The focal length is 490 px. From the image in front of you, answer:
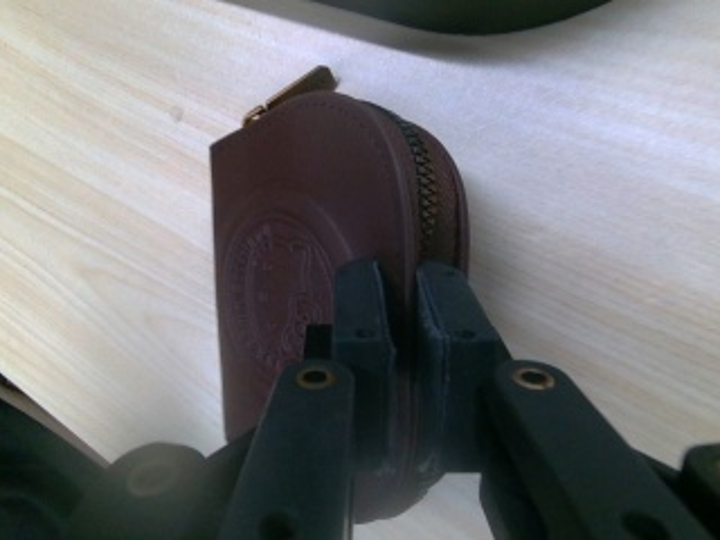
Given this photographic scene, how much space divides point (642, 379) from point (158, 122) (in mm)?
187

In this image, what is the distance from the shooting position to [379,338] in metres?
0.078

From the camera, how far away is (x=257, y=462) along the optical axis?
55mm

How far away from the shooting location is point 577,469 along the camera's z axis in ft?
0.175

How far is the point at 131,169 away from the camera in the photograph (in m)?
0.195

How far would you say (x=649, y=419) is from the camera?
0.449 feet

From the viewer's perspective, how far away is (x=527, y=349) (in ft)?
0.481

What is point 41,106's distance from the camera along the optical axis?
0.210 metres

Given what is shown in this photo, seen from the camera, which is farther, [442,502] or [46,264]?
[46,264]

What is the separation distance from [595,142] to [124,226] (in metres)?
0.174

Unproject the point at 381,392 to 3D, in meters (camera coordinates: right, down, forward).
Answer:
(0.003, 0.020, 0.078)

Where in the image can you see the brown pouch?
(325, 259)

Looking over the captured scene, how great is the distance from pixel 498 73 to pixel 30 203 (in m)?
0.206

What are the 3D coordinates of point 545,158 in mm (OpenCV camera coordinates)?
(53, -32, 141)

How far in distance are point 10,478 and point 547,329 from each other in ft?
1.075

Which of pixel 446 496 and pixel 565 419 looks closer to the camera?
pixel 565 419

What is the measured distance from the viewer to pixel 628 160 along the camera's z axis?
133 millimetres

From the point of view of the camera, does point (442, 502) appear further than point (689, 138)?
Yes
